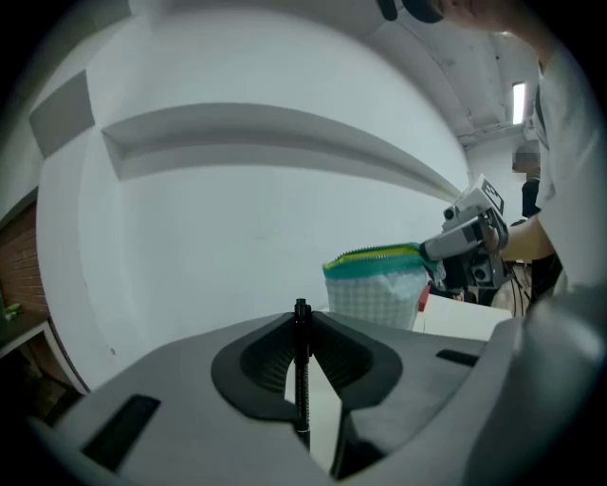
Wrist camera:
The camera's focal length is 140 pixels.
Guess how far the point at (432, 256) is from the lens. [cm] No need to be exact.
approximately 13 cm

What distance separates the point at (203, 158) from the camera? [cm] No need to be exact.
approximately 44 cm

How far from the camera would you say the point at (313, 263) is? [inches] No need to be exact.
approximately 25 in

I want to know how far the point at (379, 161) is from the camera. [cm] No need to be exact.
approximately 78 cm

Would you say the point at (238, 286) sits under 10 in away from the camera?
nope

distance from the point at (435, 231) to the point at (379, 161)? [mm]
approximately 1016 mm

